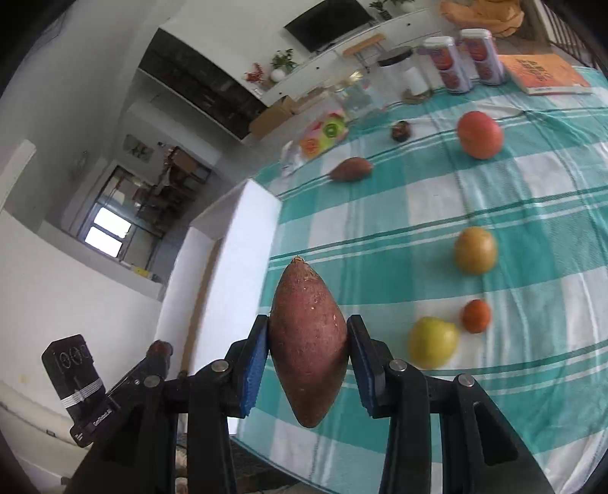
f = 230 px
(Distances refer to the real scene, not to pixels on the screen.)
The point at (x=149, y=323) from the point at (x=160, y=167), distance? -> The distance separating the point at (x=149, y=323) and the point at (x=160, y=167) is roughly 381.6 centimetres.
The point at (x=180, y=362) from the point at (x=257, y=231), distance? -> The distance separating the point at (x=180, y=362) and the point at (x=257, y=231) is roughly 40.6 centimetres.
The point at (x=331, y=211) from the point at (x=368, y=102), distance? -> The distance separating the point at (x=331, y=211) and the point at (x=368, y=102) is roughly 25.6 centimetres.
